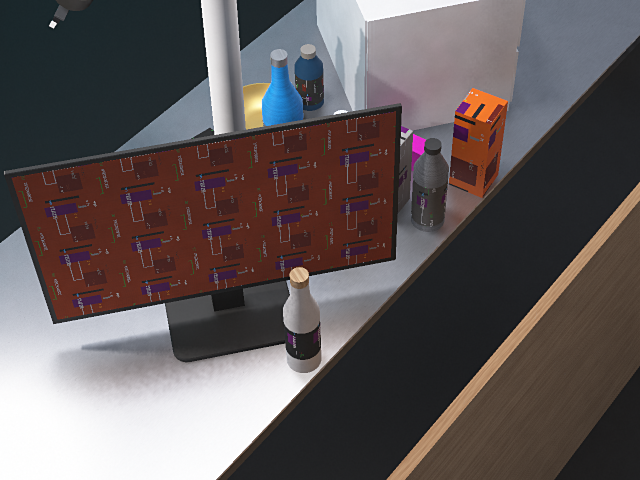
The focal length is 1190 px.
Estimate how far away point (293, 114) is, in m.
2.155
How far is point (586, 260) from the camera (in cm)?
187.1
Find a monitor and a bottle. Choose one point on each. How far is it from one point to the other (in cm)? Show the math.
Monitor: pixel (213, 224), depth: about 190.4 cm
Bottle: pixel (302, 325), depth: about 191.1 cm
Difference in the image plane: about 21.6 cm
Depth difference = 191.1 - 190.4 = 0.7 cm
Distance = sqrt(difference in the image plane^2 + depth difference^2) = sqrt(21.6^2 + 0.7^2) = 21.6 cm
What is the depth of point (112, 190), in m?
1.796
